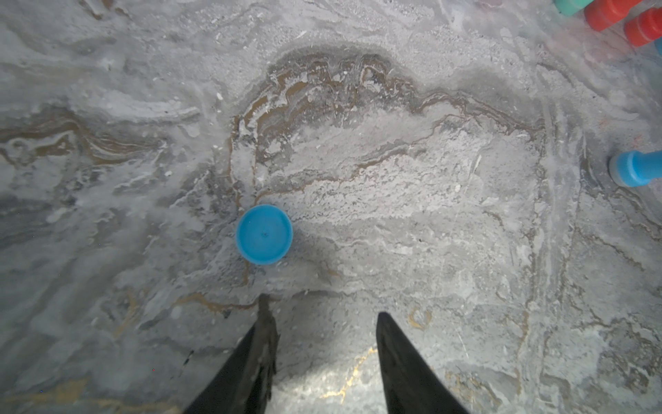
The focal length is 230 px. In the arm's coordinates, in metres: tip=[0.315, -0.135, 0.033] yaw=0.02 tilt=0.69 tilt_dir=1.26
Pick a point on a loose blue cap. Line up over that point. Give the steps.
Loose blue cap: pixel (264, 234)
Going straight down, the gripper lands at: (314, 309)
Gap right in the image ≈ -0.025 m
Gap up in the image ≈ 0.036 m
Image right, in the arm's axes = (cos(yaw), sin(yaw)) = (cos(0.02), sin(0.02)) = (1.000, 0.020)
Image up, in the arm's axes = (-sin(yaw), cos(yaw)) = (-0.020, 1.000)
Move = gap right × image right + gap up × image up = -0.025 × (1.000, 0.020) + 0.036 × (-0.020, 1.000) = (-0.026, 0.035) m
Goal = tip + move = (0.315, -0.135) + (-0.026, 0.035) = (0.289, -0.100) m
Length of the move = √((-0.026)² + 0.035²) = 0.044 m
Lined up before moving (within 0.02 m)? 0.044 ≥ 0.02, so no
